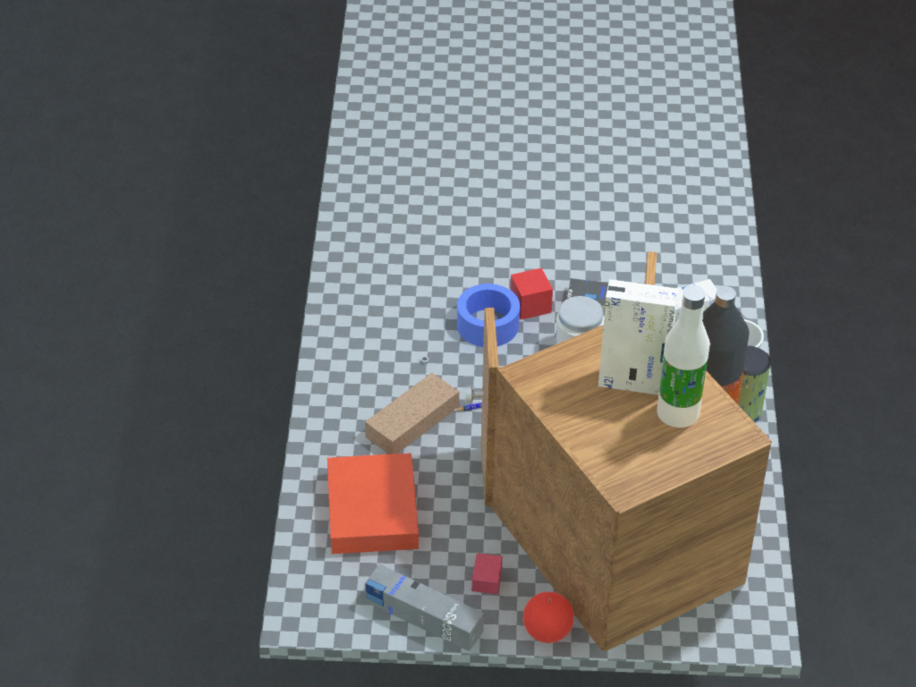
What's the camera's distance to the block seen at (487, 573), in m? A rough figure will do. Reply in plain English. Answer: From where the picture was taken, the block seen at (487, 573) is about 2.9 metres away.
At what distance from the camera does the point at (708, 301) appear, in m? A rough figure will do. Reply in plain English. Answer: The point at (708, 301) has a depth from the camera of 3.3 metres.
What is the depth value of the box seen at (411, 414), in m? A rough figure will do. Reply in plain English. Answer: Looking through the camera, the box seen at (411, 414) is about 3.1 metres away.
